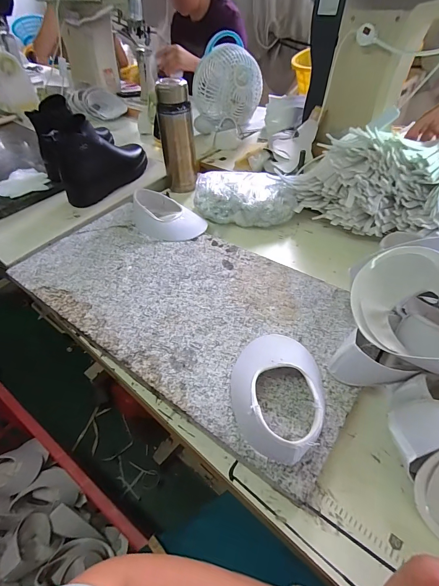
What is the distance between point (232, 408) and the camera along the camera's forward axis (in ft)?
1.215

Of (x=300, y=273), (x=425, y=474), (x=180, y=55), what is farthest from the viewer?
(x=180, y=55)

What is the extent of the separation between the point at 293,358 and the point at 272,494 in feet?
0.483

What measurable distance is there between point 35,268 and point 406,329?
1.987 feet

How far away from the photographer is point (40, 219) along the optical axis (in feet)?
2.314

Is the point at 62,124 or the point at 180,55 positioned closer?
the point at 62,124

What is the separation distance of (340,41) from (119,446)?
1312 millimetres

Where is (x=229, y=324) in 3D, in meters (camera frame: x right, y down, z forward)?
(0.015, 0.046, 0.461)

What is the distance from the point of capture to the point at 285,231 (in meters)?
0.659

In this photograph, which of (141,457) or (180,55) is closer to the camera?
(141,457)

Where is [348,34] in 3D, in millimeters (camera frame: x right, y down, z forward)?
(294, -590, 717)

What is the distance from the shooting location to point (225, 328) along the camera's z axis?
1.494 feet

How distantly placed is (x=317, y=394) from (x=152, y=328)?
24.5 cm

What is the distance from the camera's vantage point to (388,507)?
12.43 inches

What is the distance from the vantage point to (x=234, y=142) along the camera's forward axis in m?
0.920

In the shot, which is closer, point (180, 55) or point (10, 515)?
point (10, 515)

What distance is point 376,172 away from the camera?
0.582m

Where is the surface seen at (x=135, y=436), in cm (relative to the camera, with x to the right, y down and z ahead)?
(-29.1, 49.4, 107.6)

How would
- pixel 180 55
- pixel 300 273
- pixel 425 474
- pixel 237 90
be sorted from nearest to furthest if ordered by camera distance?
pixel 425 474 < pixel 300 273 < pixel 237 90 < pixel 180 55

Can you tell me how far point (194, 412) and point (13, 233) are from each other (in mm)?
588

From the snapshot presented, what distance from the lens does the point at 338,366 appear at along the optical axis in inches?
14.77

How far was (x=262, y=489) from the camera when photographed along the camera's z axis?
332 millimetres

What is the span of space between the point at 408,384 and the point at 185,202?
60.2cm
